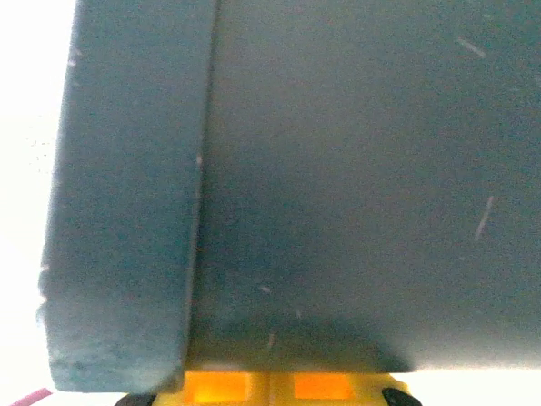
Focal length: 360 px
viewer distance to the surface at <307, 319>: 5.9 cm
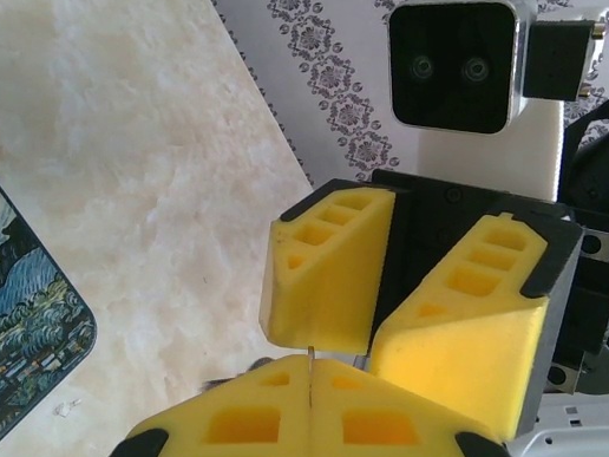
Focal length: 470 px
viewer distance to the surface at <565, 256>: 11.4 cm
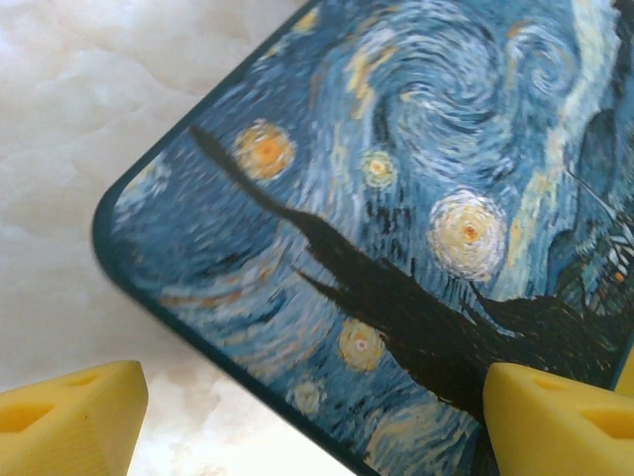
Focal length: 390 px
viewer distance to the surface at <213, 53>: 16.4 cm
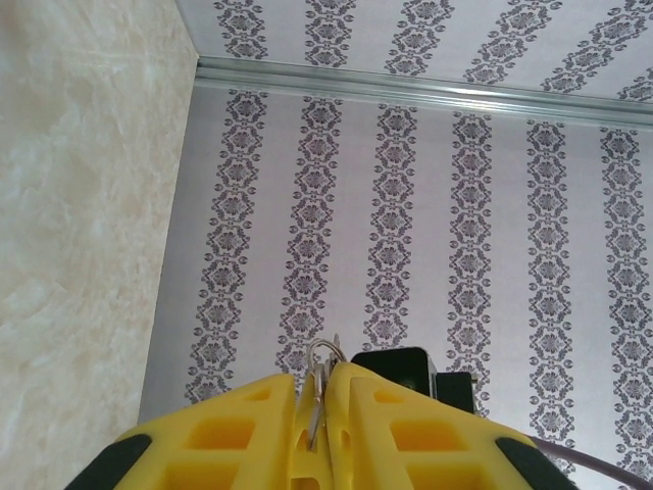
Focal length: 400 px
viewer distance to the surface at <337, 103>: 71.4 cm
